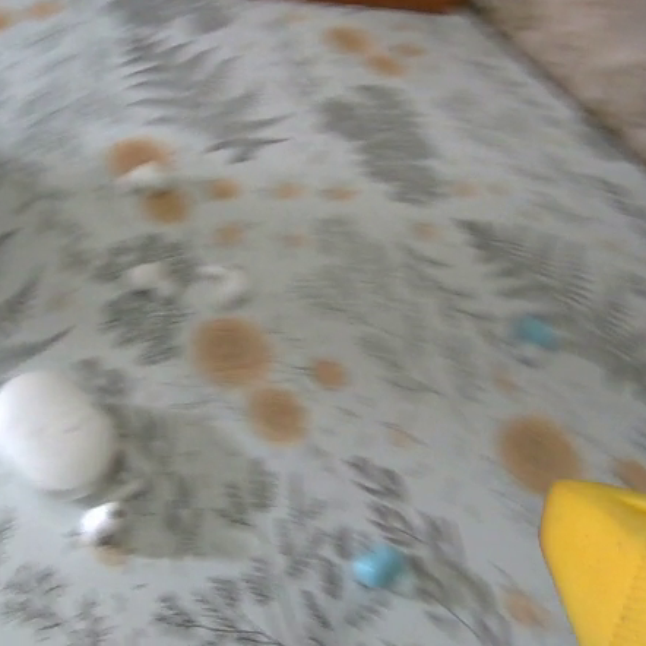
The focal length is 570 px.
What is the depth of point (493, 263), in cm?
37.4
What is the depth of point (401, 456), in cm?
28.7
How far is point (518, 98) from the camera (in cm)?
48.9
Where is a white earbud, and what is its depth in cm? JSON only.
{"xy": [98, 523], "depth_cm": 23.6}
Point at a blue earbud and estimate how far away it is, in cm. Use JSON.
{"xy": [376, 567], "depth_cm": 24.5}
